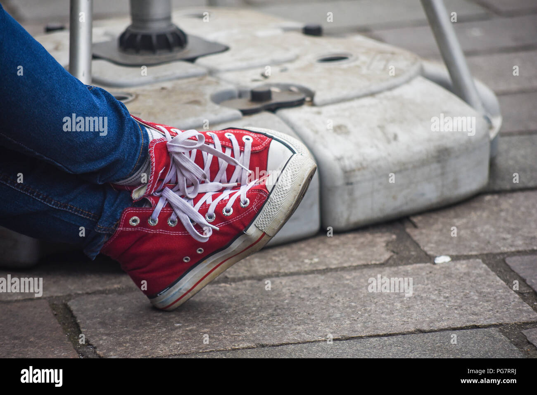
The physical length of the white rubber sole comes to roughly twenty-six centimetres.
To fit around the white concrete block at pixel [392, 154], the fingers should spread twenty-seven centimetres.
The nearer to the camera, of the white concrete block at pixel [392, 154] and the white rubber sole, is the white rubber sole.
